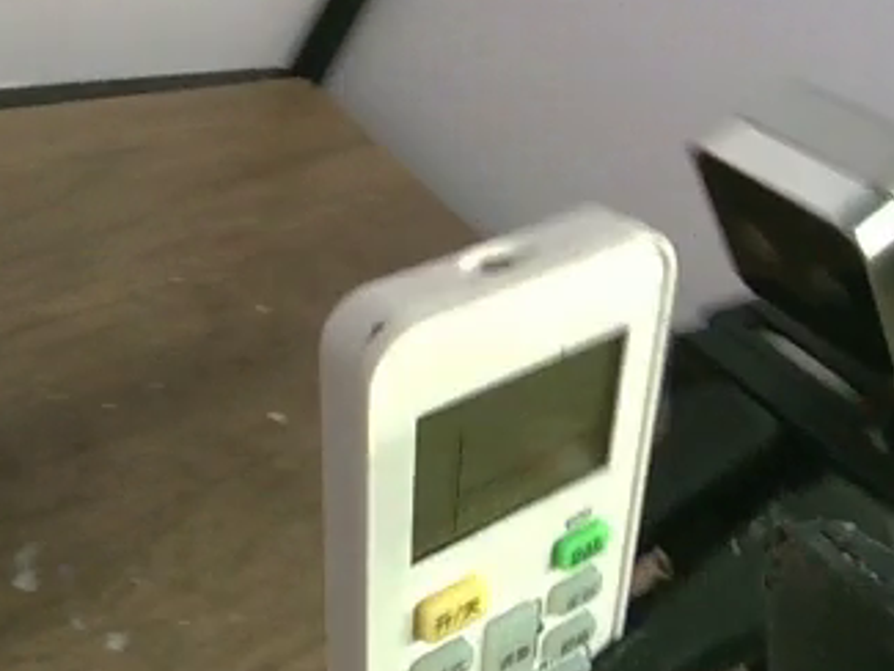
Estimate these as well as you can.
Question: As pictured, is the little green button to the right or the left of the gripper fingers?
Answer: right

Question: Quick check: is the remote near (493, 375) more than 10 millimeters off the gripper's aim line?
Answer: Yes.

Question: On screen, must the little green button move down or up to reach the remote?
Answer: up

